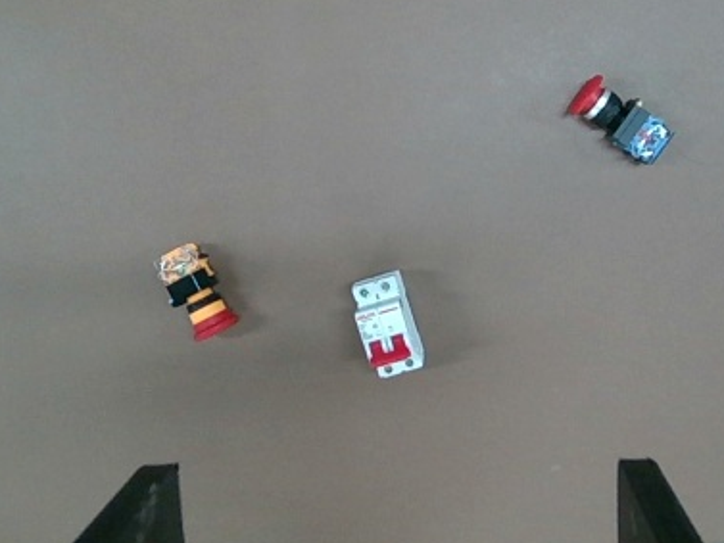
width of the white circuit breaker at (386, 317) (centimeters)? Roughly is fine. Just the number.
4

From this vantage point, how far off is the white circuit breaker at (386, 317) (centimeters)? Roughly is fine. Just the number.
56

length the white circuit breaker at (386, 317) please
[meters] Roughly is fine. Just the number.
0.08

